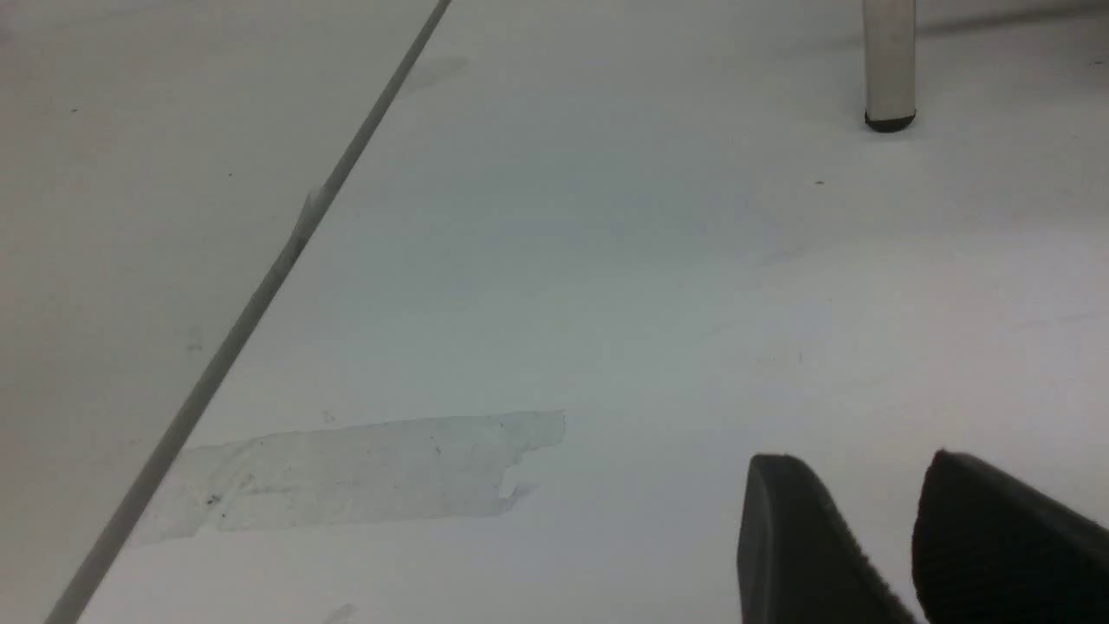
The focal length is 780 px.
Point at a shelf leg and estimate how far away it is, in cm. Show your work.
Position in the image: (889, 60)
Endpoints: (865, 66), (915, 66)
Size in the image = 915 - 865 = 50 px
True size ≈ 2.2 cm
Distance from the camera = focal length · true size / size in the image = 780 · 2.2 / 50 = 34.3 cm
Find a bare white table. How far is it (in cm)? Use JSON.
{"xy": [607, 303], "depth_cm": 34.7}
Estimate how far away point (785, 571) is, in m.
0.09
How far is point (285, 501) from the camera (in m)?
0.32
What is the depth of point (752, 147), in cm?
39.8
